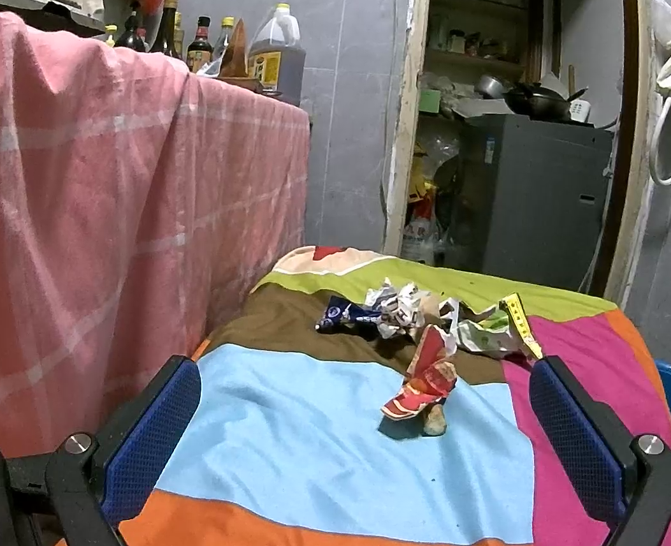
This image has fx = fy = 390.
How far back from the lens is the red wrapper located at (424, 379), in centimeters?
The estimated depth of the red wrapper located at (424, 379) from the camera is 27.6 centimeters.

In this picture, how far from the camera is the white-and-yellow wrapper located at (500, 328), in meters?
The white-and-yellow wrapper located at (500, 328) lies at roughly 0.330 meters from the camera.

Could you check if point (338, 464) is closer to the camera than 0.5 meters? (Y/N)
Y

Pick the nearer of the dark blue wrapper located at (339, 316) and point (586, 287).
Measured from the camera, the closer of the dark blue wrapper located at (339, 316) and point (586, 287) is the dark blue wrapper located at (339, 316).

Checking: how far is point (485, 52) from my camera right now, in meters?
Point (485, 52) appears at a camera distance of 1.825 meters.

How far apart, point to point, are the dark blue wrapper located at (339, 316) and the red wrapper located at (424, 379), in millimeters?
From the dark blue wrapper located at (339, 316) to the red wrapper located at (424, 379) it is 107 millimeters.

